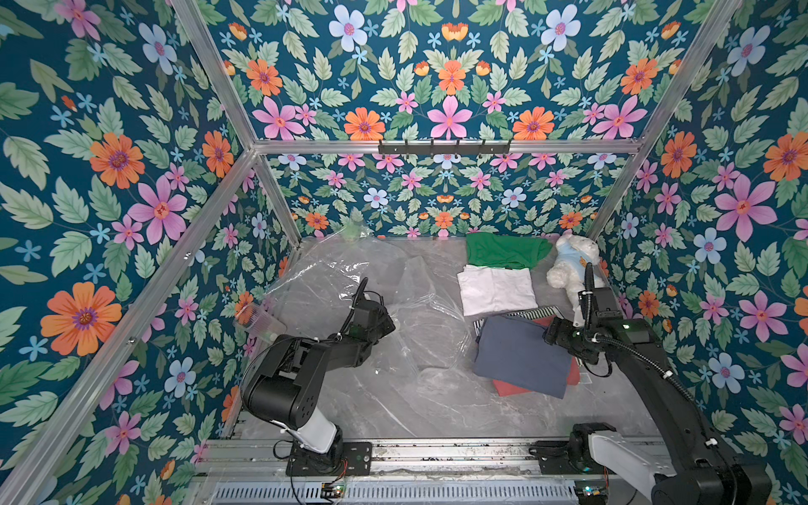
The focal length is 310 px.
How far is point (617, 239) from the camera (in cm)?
110.5
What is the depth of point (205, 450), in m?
0.77
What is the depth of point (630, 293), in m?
1.04
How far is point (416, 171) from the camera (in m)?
1.04
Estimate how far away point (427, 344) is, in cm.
94.5
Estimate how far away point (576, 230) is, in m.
1.24
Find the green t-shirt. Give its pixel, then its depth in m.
(490, 249), 1.176 m
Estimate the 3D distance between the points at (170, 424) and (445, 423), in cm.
63.2
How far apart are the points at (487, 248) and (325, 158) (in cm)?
65.2
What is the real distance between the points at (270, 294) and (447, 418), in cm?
72.4
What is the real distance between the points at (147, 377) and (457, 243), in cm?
96.1
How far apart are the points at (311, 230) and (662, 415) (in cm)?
118.7
